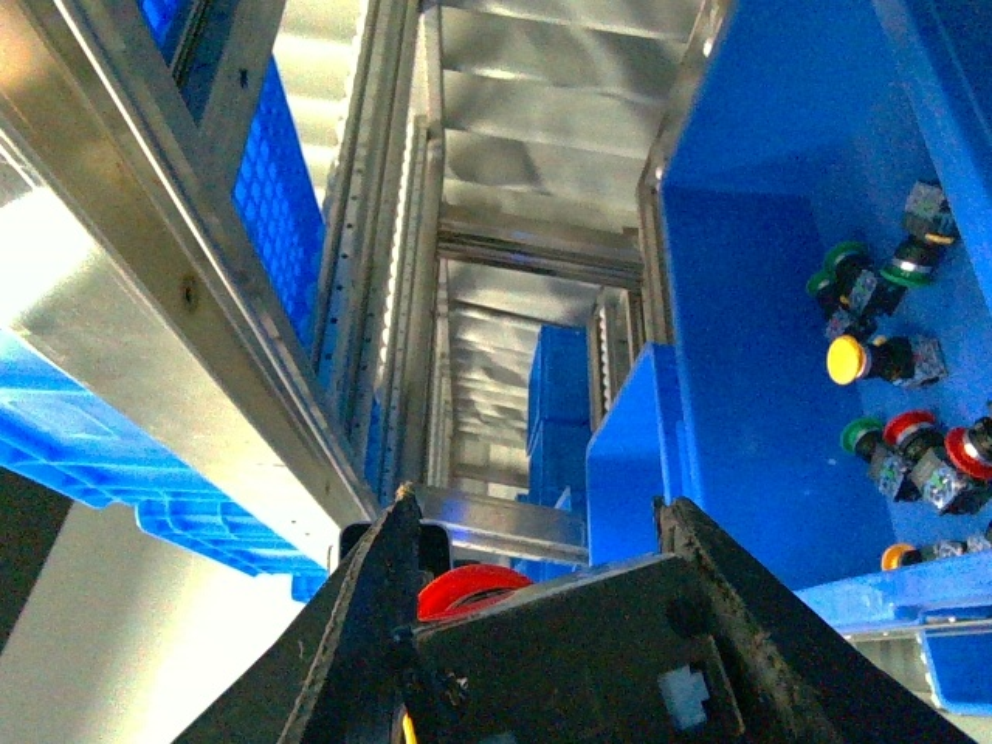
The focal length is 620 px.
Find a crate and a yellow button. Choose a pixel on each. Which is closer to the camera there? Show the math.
Crate: pixel (64, 437), depth ~ 40.1 cm
Yellow button: pixel (845, 357), depth ~ 46.6 cm
Compare the depths: 40.1 < 46.6
Closer: crate
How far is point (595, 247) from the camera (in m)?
1.334
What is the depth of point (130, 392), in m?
0.293
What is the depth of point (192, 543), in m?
0.708
